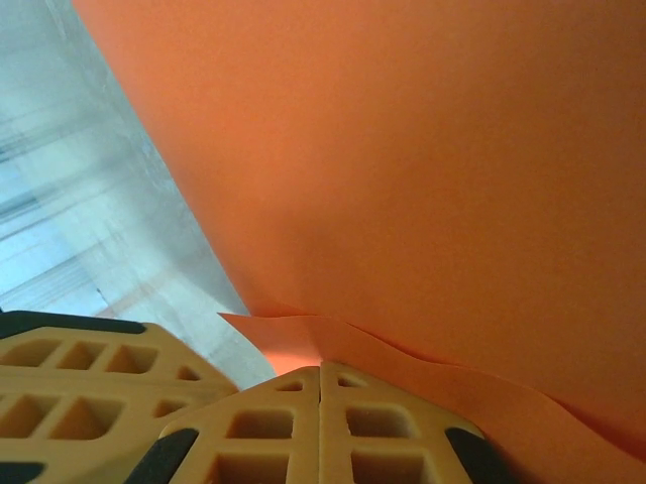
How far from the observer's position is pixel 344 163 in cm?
5.3

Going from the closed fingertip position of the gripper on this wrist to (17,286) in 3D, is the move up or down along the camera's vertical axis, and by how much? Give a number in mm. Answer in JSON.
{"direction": "down", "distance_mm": 35}

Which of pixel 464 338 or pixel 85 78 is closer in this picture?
pixel 464 338

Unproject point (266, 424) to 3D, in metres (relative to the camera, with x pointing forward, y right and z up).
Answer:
(0.073, -0.010, -0.034)

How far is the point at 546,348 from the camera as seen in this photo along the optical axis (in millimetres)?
46

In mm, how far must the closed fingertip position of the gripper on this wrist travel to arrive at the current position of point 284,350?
14

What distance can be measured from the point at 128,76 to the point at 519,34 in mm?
77

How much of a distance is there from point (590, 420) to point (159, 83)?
0.085 metres

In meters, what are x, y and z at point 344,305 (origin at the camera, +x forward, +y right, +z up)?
(0.074, 0.004, -0.012)

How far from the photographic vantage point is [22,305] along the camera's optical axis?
22.97 inches

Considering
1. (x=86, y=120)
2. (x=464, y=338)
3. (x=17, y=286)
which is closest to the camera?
(x=464, y=338)

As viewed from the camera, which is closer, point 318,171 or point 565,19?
point 565,19

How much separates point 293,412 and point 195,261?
0.075m

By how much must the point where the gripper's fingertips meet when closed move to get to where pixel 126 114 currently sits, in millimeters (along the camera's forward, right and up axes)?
(9, -51, 66)

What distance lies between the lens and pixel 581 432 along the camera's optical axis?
0.156 feet

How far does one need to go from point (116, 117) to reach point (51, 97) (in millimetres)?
66

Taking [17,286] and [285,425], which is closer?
[285,425]

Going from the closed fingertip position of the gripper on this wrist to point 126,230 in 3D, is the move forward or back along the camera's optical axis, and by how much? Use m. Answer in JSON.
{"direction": "forward", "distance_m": 0.094}

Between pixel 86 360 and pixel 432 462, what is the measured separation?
0.084 metres

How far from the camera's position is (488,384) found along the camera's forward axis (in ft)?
0.184

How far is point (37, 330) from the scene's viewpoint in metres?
0.100

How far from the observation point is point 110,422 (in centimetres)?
8.3

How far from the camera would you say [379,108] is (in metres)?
0.044

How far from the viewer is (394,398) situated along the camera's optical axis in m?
0.073

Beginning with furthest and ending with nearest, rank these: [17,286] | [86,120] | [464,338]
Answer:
[17,286]
[86,120]
[464,338]

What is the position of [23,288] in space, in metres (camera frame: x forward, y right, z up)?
(0.577, -0.435, -0.072)
